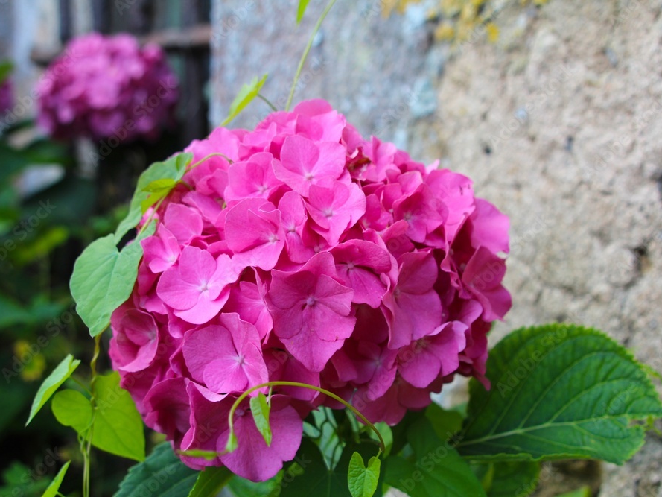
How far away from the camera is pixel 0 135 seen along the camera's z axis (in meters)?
2.69

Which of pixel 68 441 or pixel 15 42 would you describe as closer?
pixel 68 441

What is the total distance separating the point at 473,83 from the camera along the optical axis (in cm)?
111

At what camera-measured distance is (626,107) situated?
857 millimetres

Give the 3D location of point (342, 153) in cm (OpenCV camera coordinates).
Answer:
(1, -10, 59)

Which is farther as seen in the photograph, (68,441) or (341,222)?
(68,441)

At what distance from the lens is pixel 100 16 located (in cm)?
286

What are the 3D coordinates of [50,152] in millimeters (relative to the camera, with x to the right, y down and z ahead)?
(-1304, -446, 2652)

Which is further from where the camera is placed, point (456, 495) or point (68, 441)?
point (68, 441)

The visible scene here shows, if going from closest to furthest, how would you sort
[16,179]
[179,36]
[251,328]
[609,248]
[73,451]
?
1. [251,328]
2. [609,248]
3. [73,451]
4. [179,36]
5. [16,179]

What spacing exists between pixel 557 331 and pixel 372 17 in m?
0.86

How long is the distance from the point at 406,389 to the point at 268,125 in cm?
33

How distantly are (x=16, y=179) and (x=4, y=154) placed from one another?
104 cm

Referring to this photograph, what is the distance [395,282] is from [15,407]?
1819 mm

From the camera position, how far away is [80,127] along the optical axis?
7.89ft

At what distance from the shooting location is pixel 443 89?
3.84 feet

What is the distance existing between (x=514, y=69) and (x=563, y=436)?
65 centimetres

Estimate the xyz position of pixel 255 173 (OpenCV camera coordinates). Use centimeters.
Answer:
(-8, -8, 59)

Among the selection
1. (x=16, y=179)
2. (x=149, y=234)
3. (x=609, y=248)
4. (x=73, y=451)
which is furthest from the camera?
(x=16, y=179)

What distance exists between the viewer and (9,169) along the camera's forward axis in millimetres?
2499

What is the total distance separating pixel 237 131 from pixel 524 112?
571mm

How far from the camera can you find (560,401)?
70cm

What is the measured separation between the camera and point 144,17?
2765 mm
